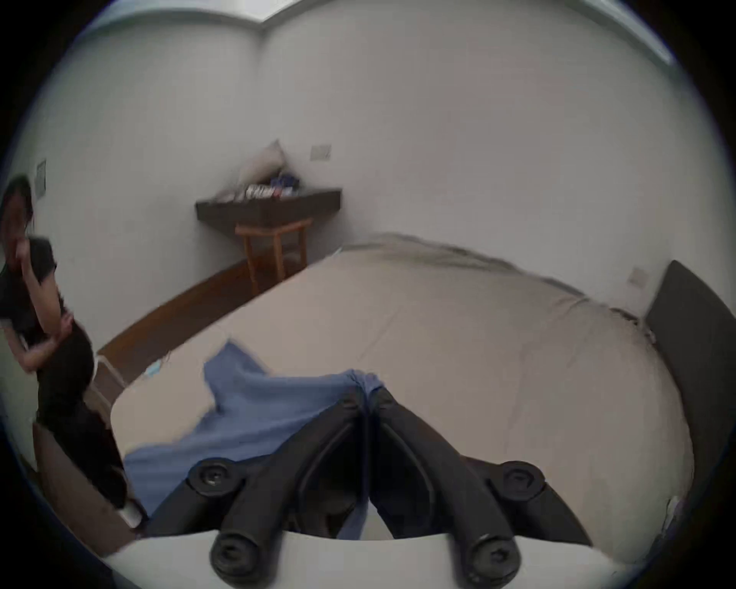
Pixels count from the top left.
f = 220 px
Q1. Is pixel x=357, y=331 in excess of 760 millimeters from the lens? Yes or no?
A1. no

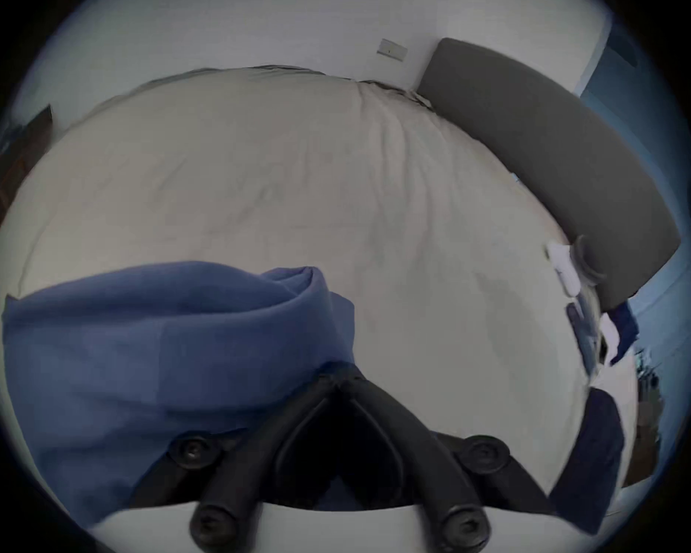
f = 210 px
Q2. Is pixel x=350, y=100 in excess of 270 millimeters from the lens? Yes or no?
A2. yes

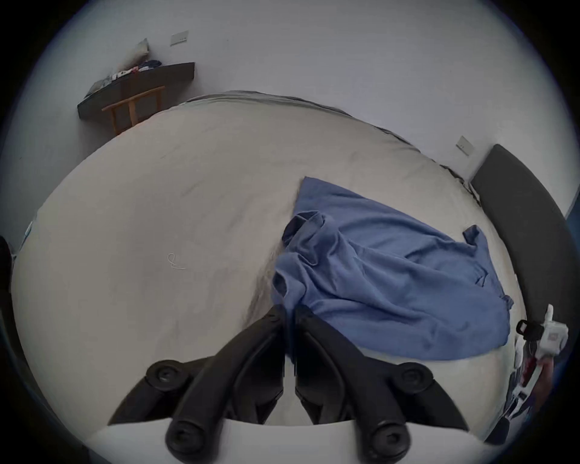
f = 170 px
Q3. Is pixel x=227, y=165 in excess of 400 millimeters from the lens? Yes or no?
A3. no

